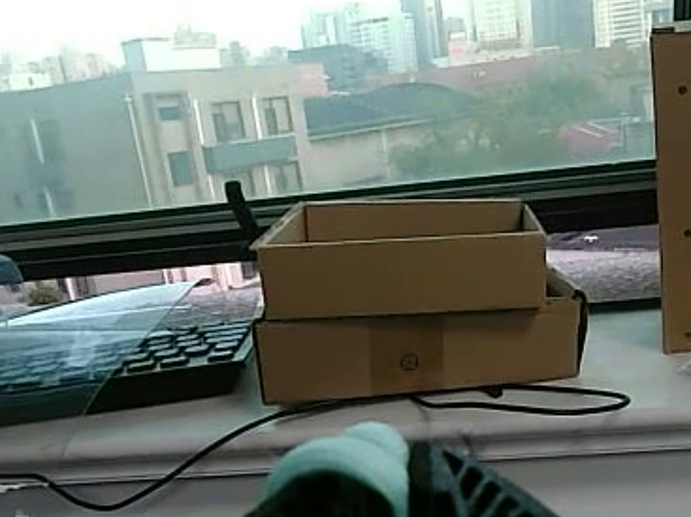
Out of pixel (96, 459) and pixel (153, 36), which is closer in? Pixel (96, 459) is closest.
Is pixel (130, 85) nearer than 700mm to the camera or not? Return a boolean. False
I need to know: is pixel (658, 491) nearer the camera than pixel (144, 205) is? Return a boolean. True
Report the depth value at pixel (44, 17). No need to be exact. Estimated at 913mm.
Judge whether pixel (196, 252) lies more than 430mm away from the camera. Return a boolean. True
How far does pixel (144, 205) sit from pixel (196, 252)? No need to be exact. I get 118mm.
How long would a straight line from pixel (44, 17) to pixel (153, 36) be? No need to be exact. Looks like 107mm.
